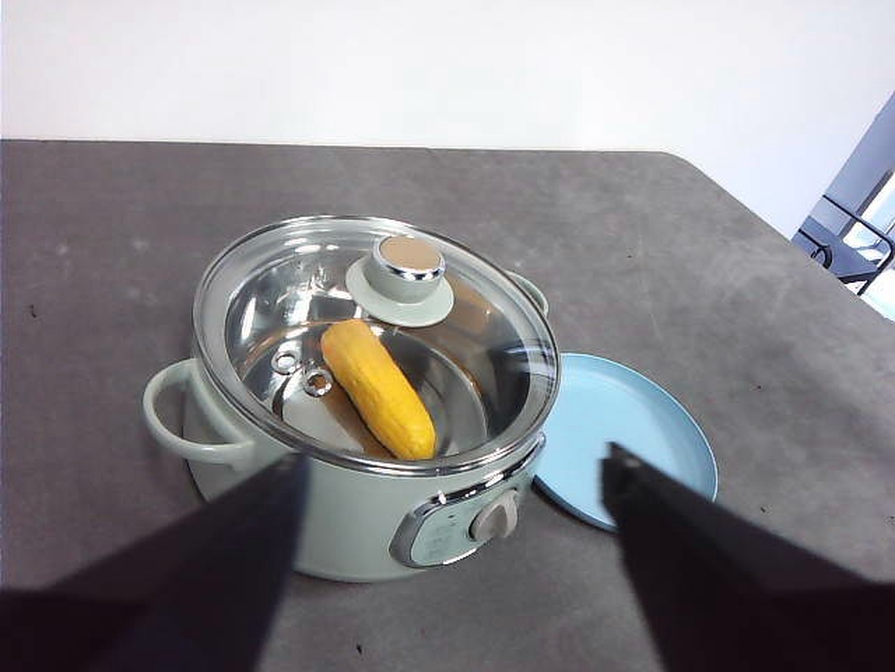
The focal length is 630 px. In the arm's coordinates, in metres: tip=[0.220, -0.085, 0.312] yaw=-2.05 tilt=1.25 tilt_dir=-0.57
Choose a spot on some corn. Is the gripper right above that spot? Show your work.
Corn: pixel (375, 388)
Going straight down, the gripper lands: below the picture
Gap right in the picture ≈ -0.003 m
Gap up in the picture ≈ 0.244 m
Picture right, in the arm's axes = (cos(yaw), sin(yaw)) = (cos(-2.05), sin(-2.05)) = (-0.461, -0.887)
Picture up, in the arm's axes = (-sin(yaw), cos(yaw)) = (0.887, -0.461)
Move = gap right × picture right + gap up × picture up = -0.003 × (-0.461, -0.887) + 0.244 × (0.887, -0.461) = (0.218, -0.110) m
Target = tip + move = (0.220, -0.085) + (0.218, -0.110) = (0.438, -0.195) m
Distance to move = √(0.218² + (-0.110)²) = 0.244 m
Lined up (within 0.02 m)? 0.244 ≥ 0.02, so no
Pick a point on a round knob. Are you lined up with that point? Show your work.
Round knob: pixel (402, 268)
Going straight down, the gripper lands: below the picture
Gap right in the picture ≈ -0.006 m
Gap up in the picture ≈ 0.235 m
Picture right, in the arm's axes = (cos(yaw), sin(yaw)) = (cos(-2.05), sin(-2.05)) = (-0.461, -0.887)
Picture up, in the arm's axes = (-sin(yaw), cos(yaw)) = (0.887, -0.461)
Move = gap right × picture right + gap up × picture up = -0.006 × (-0.461, -0.887) + 0.235 × (0.887, -0.461) = (0.211, -0.103) m
Target = tip + move = (0.220, -0.085) + (0.211, -0.103) = (0.431, -0.188) m
Distance to move = √(0.211² + (-0.103)²) = 0.235 m
Lined up (within 0.02 m)? 0.235 ≥ 0.02, so no
